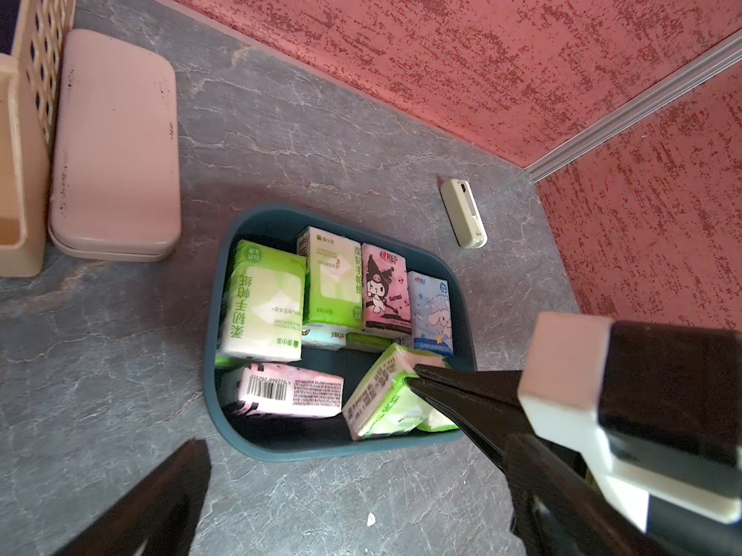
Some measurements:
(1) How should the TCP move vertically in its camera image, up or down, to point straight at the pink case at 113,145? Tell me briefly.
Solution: Up, toward the pink case.
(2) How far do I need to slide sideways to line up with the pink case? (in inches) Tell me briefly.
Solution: 7 inches to the left.
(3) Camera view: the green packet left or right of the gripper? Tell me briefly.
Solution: Confirmed: right.
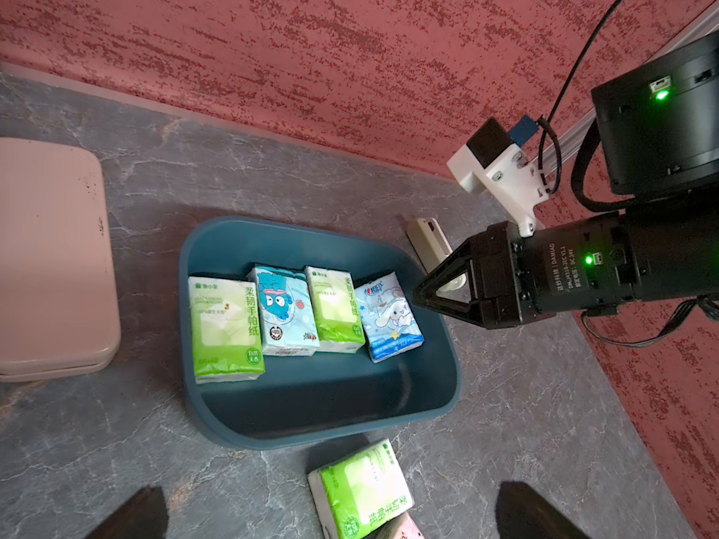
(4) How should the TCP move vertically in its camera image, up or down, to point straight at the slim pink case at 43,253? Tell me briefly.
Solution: Up, toward the slim pink case.
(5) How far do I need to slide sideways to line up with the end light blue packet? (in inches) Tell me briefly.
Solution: 2 inches to the right.
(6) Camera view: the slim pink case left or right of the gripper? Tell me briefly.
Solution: Confirmed: left.
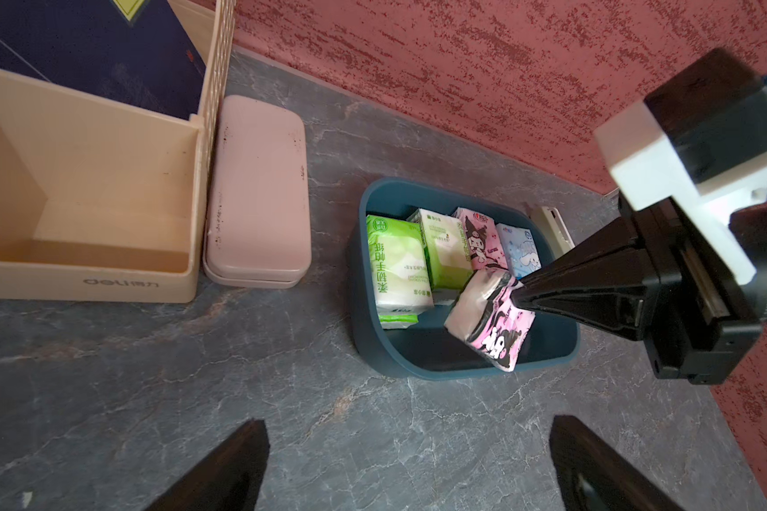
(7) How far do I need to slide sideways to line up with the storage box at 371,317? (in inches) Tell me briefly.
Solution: 1 inch to the left.
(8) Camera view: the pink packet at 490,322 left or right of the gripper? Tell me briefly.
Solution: Confirmed: right.
